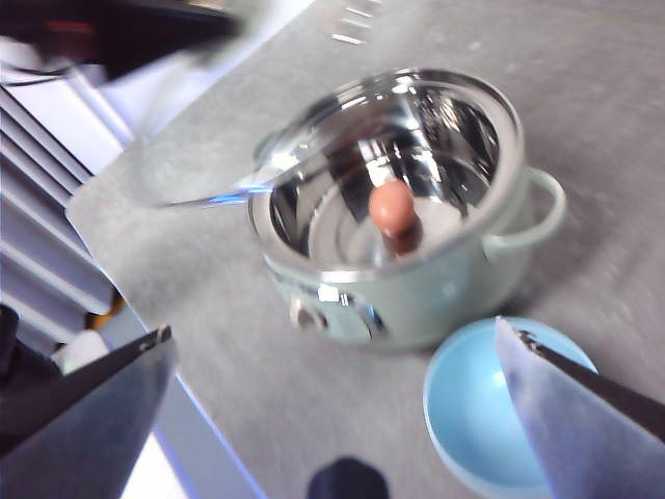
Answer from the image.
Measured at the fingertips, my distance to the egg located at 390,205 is thirty centimetres.
